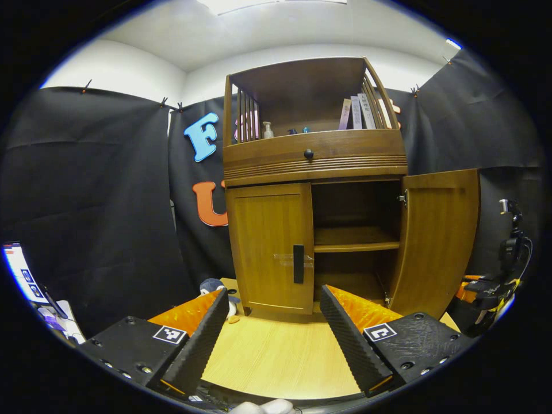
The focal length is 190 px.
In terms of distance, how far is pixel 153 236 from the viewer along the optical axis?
83.8cm

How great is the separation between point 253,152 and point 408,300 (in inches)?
26.40

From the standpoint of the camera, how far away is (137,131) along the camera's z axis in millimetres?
748

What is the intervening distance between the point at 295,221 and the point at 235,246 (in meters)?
0.220

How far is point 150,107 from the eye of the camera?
2.615 feet

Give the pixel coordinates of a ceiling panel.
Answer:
(268, 9)

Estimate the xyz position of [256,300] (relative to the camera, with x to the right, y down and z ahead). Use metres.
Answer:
(-0.070, 0.384, 0.585)

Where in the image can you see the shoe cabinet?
(314, 190)

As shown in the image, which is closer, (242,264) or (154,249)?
(242,264)

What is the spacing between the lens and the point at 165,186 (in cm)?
95.4

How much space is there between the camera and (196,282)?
104.0 centimetres

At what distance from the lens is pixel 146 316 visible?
0.656 meters

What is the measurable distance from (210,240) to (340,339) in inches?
39.91

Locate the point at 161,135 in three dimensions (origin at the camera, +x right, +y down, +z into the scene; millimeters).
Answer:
(-719, -512, 919)

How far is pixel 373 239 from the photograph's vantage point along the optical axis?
1.637ft

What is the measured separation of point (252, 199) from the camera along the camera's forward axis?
20.82 inches

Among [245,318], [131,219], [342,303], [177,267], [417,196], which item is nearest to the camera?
[342,303]

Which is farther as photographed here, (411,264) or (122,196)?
(122,196)

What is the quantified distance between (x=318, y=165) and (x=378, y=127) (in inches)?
13.58
